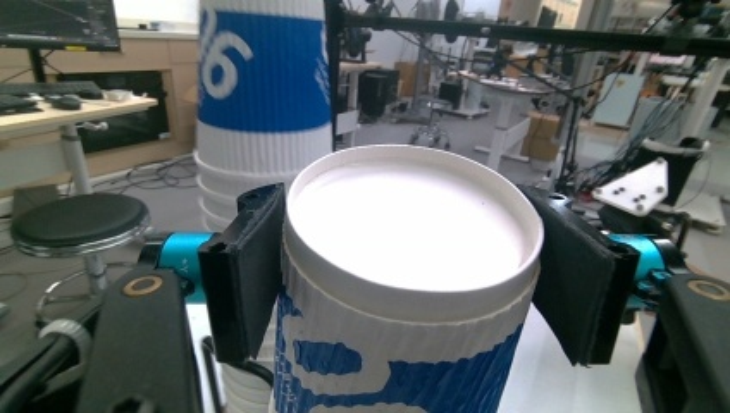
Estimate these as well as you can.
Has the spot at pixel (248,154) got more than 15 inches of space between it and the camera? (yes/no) no
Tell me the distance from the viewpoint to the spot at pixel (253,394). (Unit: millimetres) about 252 millimetres
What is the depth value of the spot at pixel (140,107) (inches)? about 56.2 inches
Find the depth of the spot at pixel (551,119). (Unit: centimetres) about 317.1 centimetres
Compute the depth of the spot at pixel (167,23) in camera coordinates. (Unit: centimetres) about 262.2 centimetres
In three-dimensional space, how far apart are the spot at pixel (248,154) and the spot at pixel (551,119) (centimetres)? about 348.9 centimetres
